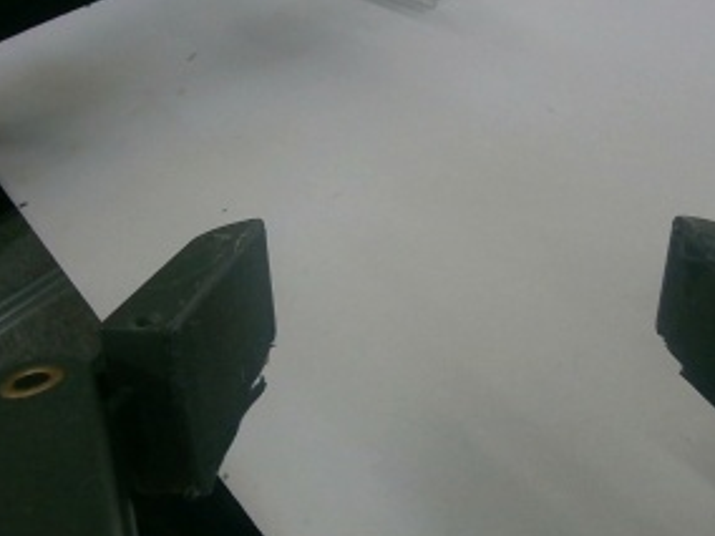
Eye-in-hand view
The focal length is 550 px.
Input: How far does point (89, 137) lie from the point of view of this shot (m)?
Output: 0.323 m
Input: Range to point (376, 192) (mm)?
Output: 246 mm
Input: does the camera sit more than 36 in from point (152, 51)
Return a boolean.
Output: False
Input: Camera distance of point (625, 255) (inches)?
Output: 7.7 in
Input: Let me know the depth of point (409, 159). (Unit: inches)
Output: 10.0 in
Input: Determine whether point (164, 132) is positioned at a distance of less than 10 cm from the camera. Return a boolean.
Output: False
